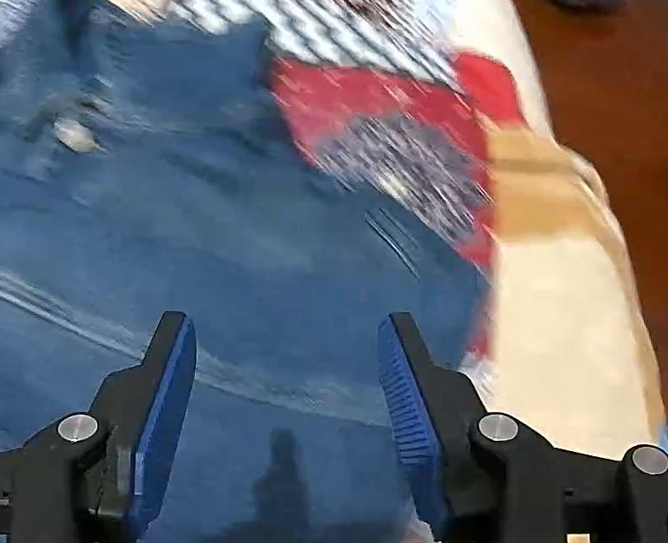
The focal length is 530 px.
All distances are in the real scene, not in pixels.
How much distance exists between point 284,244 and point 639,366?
248mm

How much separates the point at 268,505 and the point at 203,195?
16.9cm

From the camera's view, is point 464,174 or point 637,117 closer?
point 464,174

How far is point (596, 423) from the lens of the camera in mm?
273

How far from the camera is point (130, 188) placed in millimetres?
278

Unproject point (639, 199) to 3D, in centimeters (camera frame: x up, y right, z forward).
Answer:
(12.9, 65.3, 97.4)

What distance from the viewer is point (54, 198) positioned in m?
0.263

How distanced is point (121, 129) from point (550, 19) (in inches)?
49.08

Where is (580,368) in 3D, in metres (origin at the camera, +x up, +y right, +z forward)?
(-0.061, 0.147, 0.286)

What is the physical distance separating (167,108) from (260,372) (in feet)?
0.545

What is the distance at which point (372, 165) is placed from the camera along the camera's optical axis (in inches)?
12.82

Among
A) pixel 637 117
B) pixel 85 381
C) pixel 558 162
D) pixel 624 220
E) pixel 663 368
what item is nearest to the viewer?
pixel 85 381

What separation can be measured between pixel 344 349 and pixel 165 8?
284mm

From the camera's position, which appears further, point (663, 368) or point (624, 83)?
point (624, 83)

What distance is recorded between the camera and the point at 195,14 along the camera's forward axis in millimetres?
355

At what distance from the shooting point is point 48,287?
0.779 feet

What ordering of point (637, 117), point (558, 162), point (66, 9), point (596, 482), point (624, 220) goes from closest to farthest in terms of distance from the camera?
1. point (596, 482)
2. point (66, 9)
3. point (558, 162)
4. point (624, 220)
5. point (637, 117)

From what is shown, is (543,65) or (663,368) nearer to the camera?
(663,368)

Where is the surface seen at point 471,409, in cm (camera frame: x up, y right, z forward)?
(-2.5, 2.4, 8.9)

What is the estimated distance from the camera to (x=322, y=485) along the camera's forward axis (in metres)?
0.228

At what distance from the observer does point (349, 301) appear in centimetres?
27.8

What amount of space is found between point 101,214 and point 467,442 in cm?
24.5

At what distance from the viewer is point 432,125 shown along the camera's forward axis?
343mm
